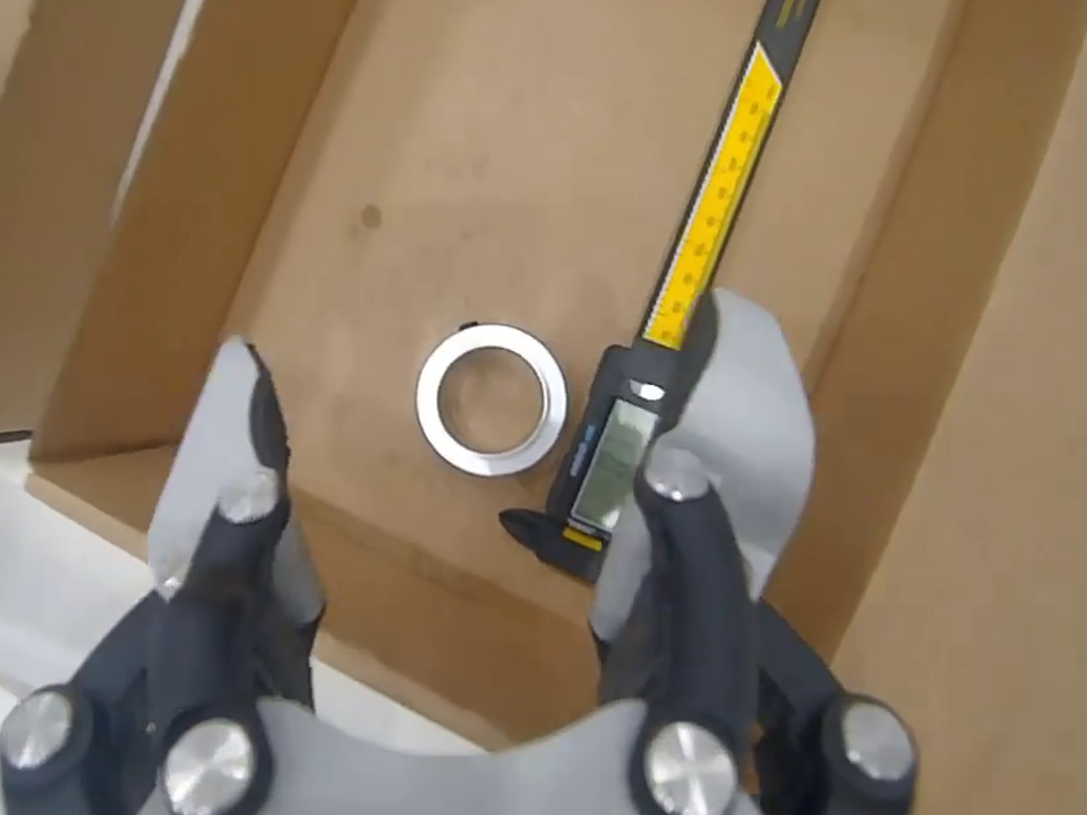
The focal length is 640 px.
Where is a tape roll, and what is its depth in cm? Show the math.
Location: (479, 335)
Edges: (491, 325), (491, 476)
Size in the image = 476 - 325 = 151 px
True size ≈ 4.9 cm
Distance from the camera = focal length · true size / size in the image = 640 · 4.9 / 151 = 20.8 cm
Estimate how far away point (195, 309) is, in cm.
22.3
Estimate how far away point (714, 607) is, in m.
0.071
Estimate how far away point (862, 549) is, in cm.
14.3
